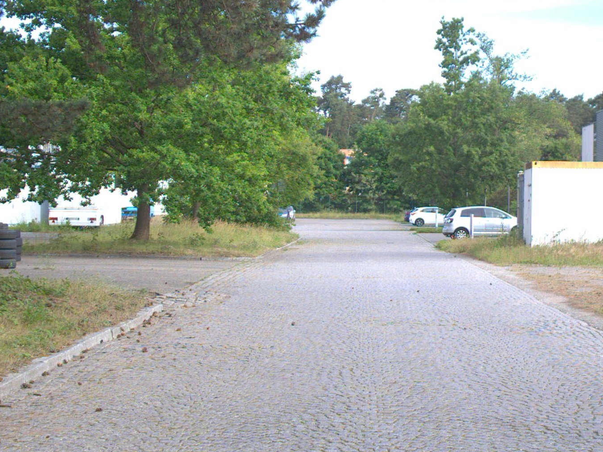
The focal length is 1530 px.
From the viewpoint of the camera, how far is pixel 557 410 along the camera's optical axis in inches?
455

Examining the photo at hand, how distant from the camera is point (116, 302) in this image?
2035 cm

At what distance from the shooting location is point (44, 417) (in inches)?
454

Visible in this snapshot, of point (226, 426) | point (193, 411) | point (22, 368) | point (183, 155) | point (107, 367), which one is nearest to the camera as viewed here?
point (226, 426)

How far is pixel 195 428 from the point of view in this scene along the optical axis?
34.5ft

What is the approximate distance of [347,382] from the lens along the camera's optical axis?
1337 centimetres

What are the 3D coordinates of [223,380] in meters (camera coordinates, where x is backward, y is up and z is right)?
(-13.46, -1.35, -0.69)

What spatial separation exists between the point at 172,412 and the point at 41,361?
2.82 m

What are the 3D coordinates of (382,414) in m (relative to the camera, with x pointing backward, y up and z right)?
(-11.21, -1.38, 0.60)

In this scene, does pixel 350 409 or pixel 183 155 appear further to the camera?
pixel 183 155

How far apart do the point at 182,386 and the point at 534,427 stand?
3.57 metres

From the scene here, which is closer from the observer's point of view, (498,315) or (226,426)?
(226,426)

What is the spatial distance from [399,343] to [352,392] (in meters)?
4.65

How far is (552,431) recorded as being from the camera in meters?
10.5

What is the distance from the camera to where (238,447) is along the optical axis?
9.78m

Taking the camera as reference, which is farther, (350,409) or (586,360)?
(586,360)

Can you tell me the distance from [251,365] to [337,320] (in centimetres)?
561

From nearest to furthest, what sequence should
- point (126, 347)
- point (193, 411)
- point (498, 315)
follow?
point (193, 411) → point (126, 347) → point (498, 315)

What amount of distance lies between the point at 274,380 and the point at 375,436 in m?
3.28

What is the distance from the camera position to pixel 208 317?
20831mm

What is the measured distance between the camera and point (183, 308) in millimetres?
22944

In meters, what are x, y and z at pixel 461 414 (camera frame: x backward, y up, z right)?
(-11.28, -1.39, 1.19)

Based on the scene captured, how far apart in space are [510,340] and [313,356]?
316cm
